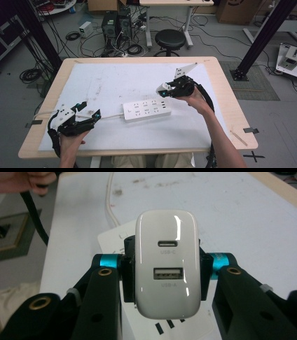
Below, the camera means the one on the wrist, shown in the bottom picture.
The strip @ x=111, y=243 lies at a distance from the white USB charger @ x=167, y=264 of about 18.8 cm.
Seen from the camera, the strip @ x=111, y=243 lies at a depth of 25.5 cm.
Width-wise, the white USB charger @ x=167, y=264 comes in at 3.4 cm.
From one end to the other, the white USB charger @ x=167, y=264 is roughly 6.0 cm.
